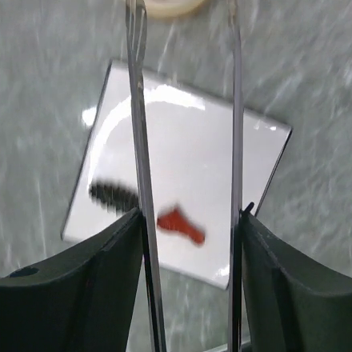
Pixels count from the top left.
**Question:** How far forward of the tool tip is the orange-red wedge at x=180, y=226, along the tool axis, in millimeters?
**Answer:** Roughly 115 millimeters

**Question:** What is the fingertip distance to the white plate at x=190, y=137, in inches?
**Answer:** Roughly 8.9 inches

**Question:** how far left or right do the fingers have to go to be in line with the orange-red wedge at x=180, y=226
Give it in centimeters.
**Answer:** Left 2.5 centimeters

